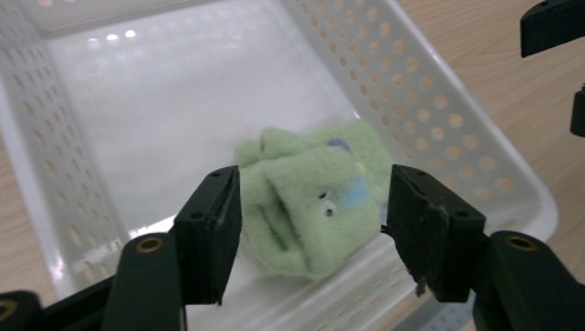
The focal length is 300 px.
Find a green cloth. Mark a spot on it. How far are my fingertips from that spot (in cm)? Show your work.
Where the fingertips would meet: at (318, 185), depth ≈ 11.4 cm
Green cloth: at (315, 177), depth ≈ 15.2 cm
Forward = object depth - fingertip depth = 15.2 - 11.4 = 3.8 cm
Right of the fingertips ≈ 0.2 cm
Down from the fingertips ≈ -0.2 cm
Distance = √(forward² + right² + down²) = √(3.8² + 0.2² + (-0.2)²) = 3.8 cm
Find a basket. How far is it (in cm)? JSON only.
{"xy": [145, 82], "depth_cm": 21.7}
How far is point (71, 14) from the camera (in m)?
0.216
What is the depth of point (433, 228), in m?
0.075
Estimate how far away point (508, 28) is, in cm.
33.9
